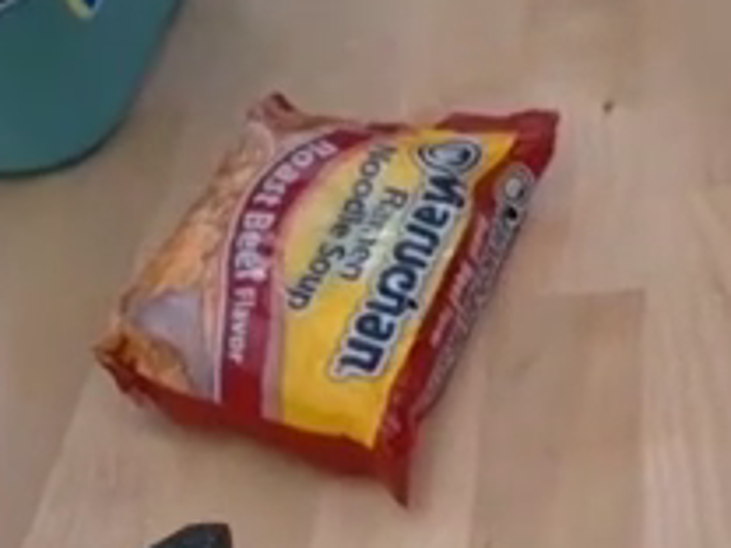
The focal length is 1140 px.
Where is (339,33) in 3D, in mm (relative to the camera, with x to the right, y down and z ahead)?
(-10, -101, 501)

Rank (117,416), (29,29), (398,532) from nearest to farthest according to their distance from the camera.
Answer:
(398,532)
(117,416)
(29,29)

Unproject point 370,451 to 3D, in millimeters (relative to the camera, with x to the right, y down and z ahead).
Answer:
(2, 49, 313)

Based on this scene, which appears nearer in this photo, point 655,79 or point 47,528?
point 47,528

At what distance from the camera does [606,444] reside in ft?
1.032

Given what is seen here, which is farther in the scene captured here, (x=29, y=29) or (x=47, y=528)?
(x=29, y=29)

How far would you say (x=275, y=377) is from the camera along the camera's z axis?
1.064ft

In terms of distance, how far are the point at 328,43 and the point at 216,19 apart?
0.219 ft

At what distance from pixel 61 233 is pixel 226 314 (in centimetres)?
14.5

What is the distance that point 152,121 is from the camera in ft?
1.615

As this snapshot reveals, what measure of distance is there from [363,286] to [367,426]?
0.045 meters

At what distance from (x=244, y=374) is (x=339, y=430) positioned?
0.112 feet

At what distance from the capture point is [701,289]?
345 mm

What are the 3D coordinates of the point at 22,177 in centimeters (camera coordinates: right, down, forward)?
(-14.0, -3.8, 49.0)

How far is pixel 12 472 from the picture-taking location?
0.373 metres

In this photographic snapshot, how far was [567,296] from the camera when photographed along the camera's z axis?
35.8 centimetres

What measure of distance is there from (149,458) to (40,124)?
0.541 feet

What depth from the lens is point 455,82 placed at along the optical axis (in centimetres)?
45.5

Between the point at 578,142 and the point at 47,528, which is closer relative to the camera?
the point at 47,528

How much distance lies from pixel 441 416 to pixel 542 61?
0.565ft

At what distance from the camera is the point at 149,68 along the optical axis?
1.711 feet

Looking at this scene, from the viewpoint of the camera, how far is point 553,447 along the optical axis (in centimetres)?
31.9

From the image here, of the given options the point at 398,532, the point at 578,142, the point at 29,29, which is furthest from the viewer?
the point at 29,29
